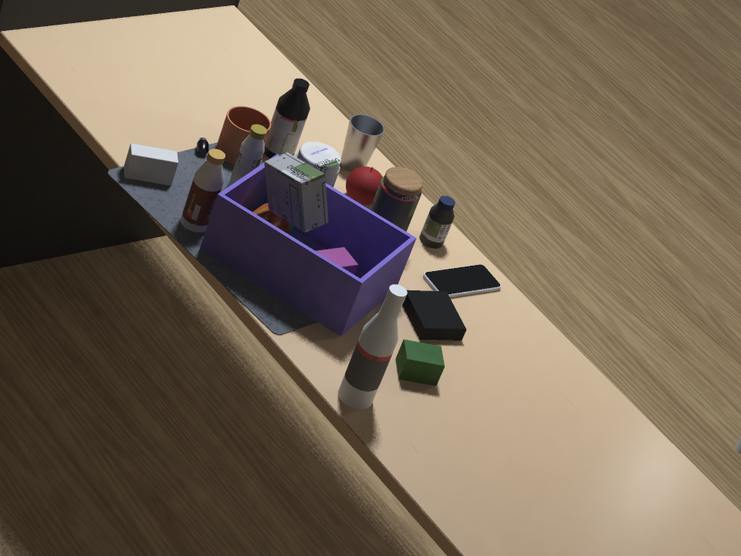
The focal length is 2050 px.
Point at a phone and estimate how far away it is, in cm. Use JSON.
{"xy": [462, 280], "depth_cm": 374.2}
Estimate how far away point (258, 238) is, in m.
3.508
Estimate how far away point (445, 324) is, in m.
3.585
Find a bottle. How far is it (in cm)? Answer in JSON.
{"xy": [249, 153], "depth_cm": 369.6}
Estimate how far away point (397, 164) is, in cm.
519.8
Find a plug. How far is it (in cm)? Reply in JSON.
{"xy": [202, 146], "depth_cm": 379.7}
